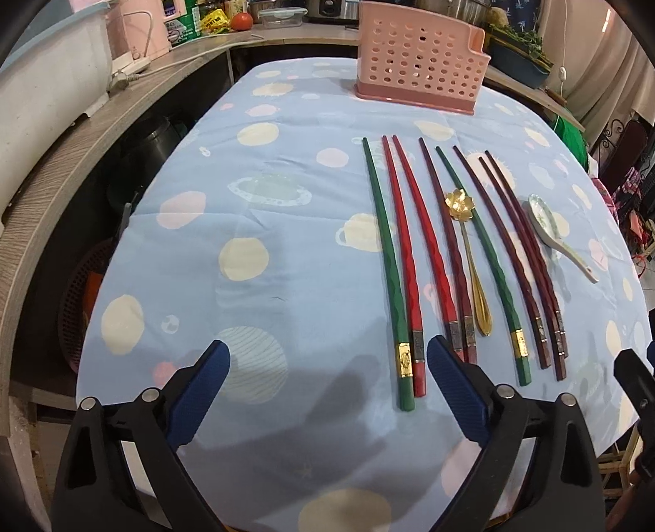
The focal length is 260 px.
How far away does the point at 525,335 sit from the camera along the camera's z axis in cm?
14.0

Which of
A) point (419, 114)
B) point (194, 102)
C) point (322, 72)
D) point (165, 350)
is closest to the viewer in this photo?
point (165, 350)

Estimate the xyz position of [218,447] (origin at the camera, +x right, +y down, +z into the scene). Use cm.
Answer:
(-6.1, 10.2, 10.8)

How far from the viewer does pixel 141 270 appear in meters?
0.160

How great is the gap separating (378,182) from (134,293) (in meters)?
0.215

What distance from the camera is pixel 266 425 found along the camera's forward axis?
0.117 meters

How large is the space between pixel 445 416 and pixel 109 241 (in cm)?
59.2

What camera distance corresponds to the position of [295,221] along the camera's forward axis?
183 millimetres

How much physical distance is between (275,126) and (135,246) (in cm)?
18.9

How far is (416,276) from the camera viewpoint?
0.163m

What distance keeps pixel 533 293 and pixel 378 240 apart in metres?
0.137

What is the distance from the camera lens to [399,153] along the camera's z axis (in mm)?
227

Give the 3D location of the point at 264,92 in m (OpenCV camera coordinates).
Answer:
(-0.091, -0.254, 0.305)

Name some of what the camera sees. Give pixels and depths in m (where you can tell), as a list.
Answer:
- gold flower-bowled spoon (482, 312): 0.148 m
- ceramic spoon (553, 227)
- pink perforated holder (417, 67): 0.244 m

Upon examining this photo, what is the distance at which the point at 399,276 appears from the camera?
0.164 meters

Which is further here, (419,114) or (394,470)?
(419,114)

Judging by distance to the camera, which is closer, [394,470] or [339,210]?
[394,470]

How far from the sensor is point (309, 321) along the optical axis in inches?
5.81
